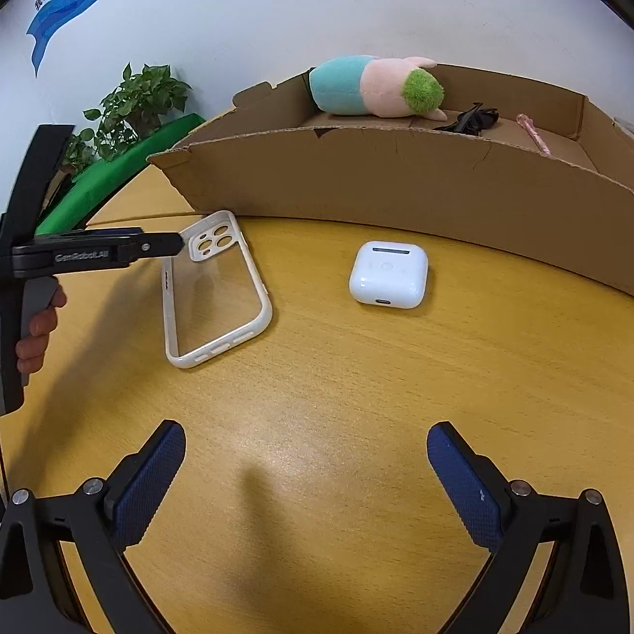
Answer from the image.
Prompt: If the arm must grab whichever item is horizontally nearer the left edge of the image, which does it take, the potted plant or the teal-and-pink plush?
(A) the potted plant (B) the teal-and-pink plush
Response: A

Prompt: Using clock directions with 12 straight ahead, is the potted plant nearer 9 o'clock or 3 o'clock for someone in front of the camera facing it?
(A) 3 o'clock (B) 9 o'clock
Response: A

